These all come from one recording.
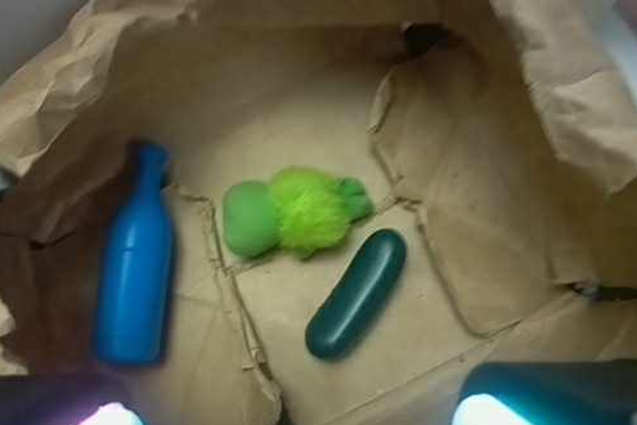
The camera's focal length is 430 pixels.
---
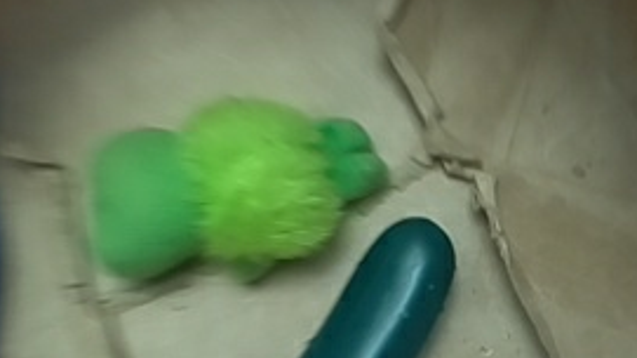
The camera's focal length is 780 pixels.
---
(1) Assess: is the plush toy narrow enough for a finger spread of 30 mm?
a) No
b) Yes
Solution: a)
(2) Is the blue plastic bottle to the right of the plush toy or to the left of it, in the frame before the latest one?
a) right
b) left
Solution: b)
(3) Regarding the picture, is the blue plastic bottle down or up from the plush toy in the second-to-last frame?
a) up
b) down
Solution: b)
